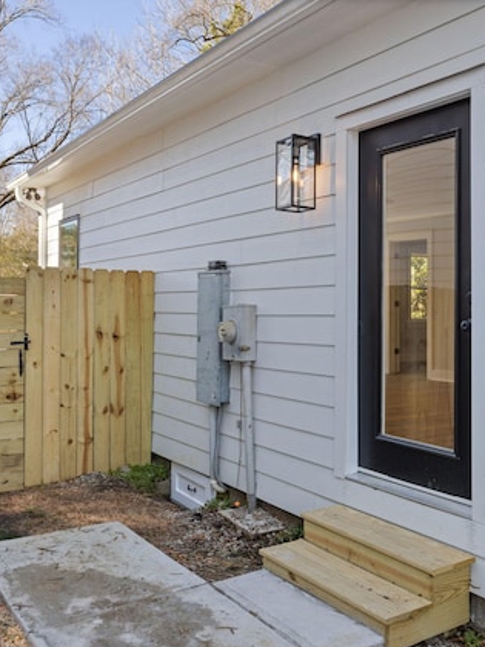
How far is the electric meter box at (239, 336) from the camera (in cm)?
402.0
